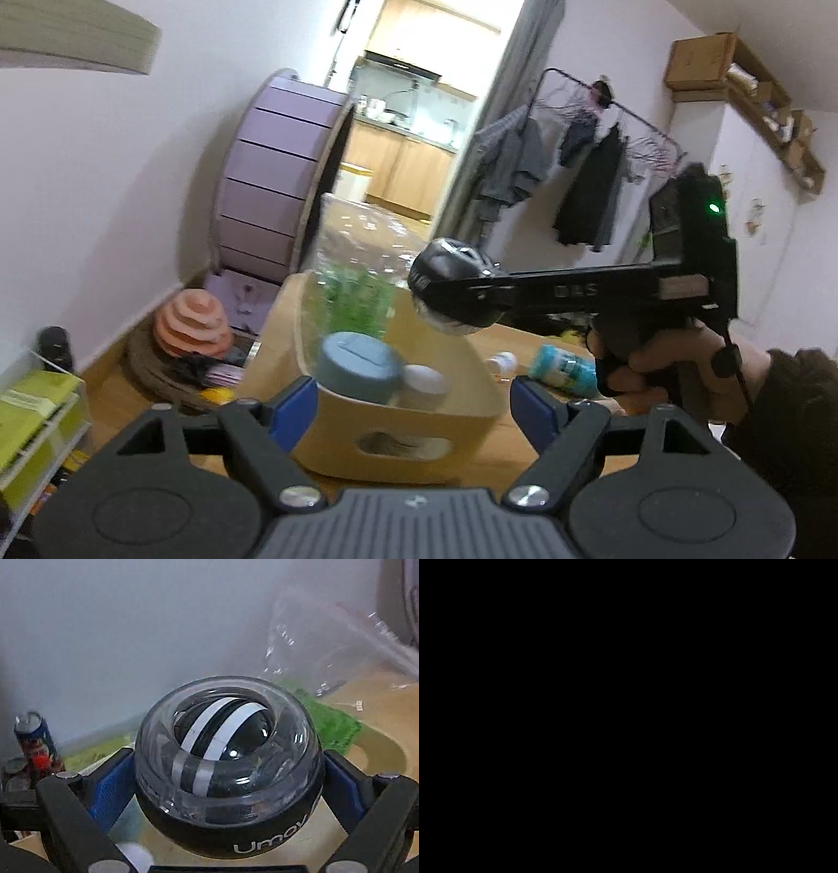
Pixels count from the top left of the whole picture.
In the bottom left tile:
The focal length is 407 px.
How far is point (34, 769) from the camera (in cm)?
66.2
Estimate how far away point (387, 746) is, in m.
0.22
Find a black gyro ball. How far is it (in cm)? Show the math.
Position in the image: (227, 765)
Edges: (134, 777), (323, 758)
Apparent size = √((323 − 134)² + (777 − 758)²) = 190 px
Real size ≈ 6.2 cm
Distance = focal length × real size / apparent size = 407 × 6.2 / 190 = 13.3 cm
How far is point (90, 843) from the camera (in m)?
0.07
